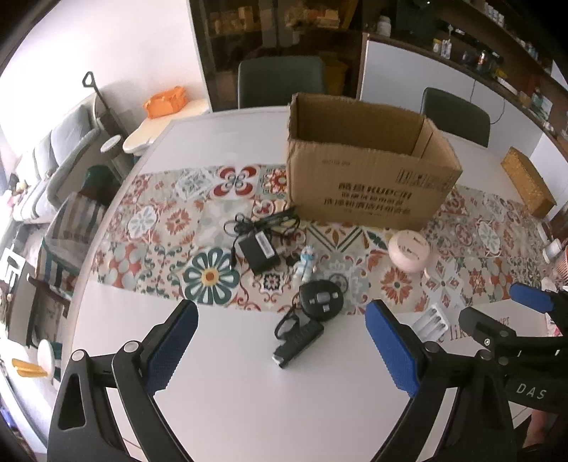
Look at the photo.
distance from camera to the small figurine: 0.290m
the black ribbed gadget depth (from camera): 0.232m
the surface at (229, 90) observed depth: 1.035m
